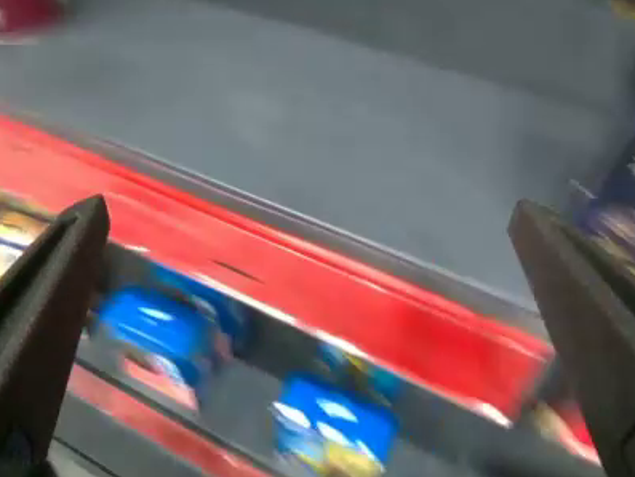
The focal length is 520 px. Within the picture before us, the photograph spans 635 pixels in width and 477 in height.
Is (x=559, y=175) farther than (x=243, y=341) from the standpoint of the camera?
No

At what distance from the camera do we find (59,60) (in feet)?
0.96

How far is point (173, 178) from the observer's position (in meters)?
0.24

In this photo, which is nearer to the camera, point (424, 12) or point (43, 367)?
point (43, 367)

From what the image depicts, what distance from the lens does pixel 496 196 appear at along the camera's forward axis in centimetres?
24.2

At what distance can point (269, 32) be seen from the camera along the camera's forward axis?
0.32 meters

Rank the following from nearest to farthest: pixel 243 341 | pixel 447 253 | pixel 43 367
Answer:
pixel 43 367 < pixel 447 253 < pixel 243 341

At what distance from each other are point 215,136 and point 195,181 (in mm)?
34

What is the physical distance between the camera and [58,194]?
9.75 inches

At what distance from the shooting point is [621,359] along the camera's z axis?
0.09 meters

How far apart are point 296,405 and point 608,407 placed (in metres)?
0.39

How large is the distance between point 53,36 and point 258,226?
0.20 meters

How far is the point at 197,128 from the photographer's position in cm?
26.1

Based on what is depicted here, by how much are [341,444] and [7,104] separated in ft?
1.17

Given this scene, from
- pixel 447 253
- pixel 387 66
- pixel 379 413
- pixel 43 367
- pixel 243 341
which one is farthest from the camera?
pixel 243 341

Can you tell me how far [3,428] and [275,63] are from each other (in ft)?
0.86

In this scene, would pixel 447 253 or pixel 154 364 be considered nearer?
pixel 447 253

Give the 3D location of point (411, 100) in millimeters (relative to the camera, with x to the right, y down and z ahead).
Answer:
(50, -74, 282)

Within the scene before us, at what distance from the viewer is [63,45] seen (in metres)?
0.30

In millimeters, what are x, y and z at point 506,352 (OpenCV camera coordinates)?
(70, 42, 200)

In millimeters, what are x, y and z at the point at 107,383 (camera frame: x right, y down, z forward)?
(-242, 167, 587)

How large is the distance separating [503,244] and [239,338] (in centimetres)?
42.9

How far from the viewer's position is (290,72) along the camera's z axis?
0.959 ft
